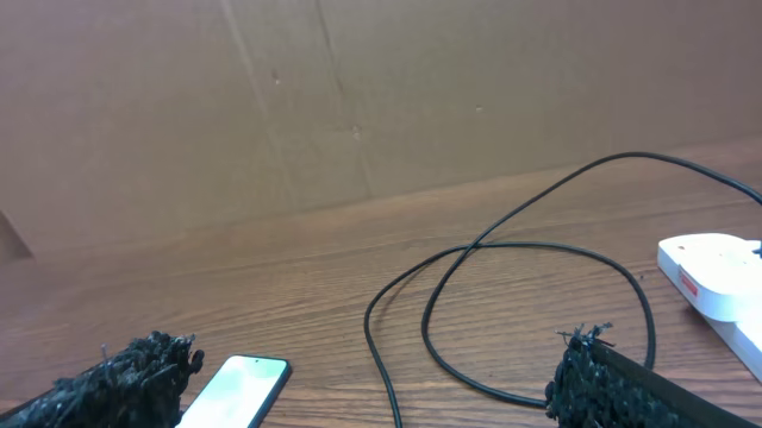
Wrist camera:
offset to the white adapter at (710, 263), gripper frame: Right: 22.9 centimetres; down: 7.1 centimetres; forward: 15.6 centimetres.
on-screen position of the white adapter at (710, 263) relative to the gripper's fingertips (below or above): Above.
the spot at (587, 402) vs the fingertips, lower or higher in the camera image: Lower.
